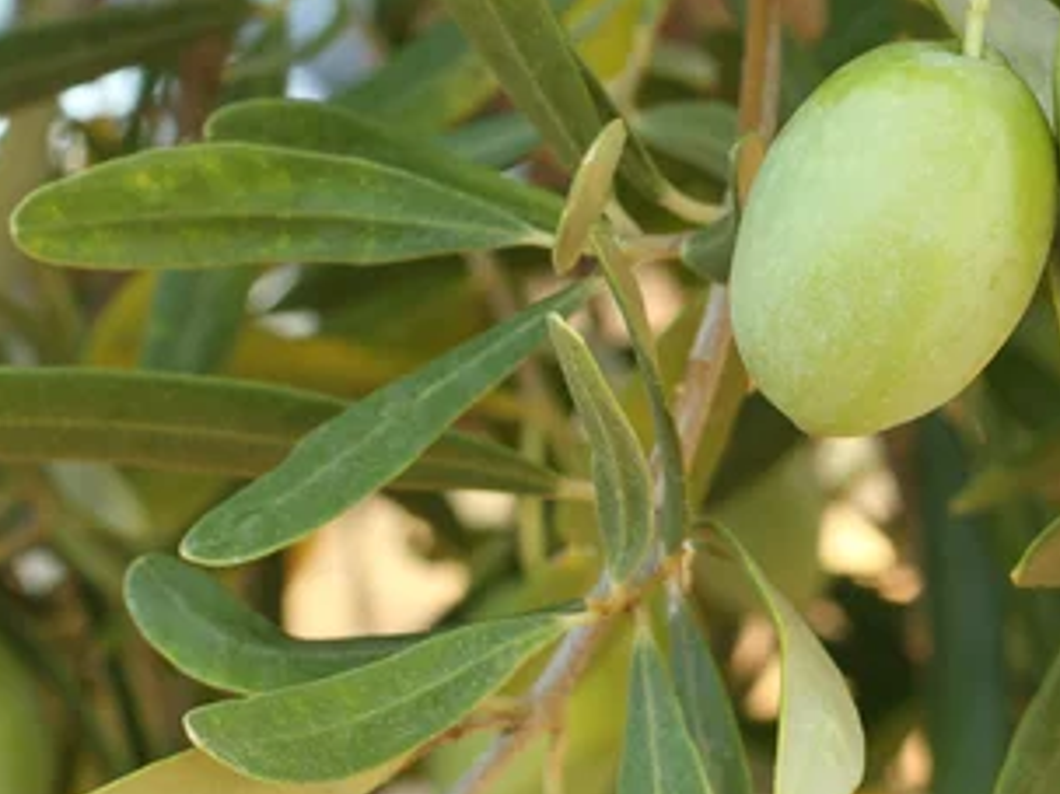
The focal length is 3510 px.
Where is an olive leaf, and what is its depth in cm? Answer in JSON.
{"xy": [257, 215], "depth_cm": 23.4}
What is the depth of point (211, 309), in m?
0.304
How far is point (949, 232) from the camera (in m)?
0.195
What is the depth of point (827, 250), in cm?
19.6
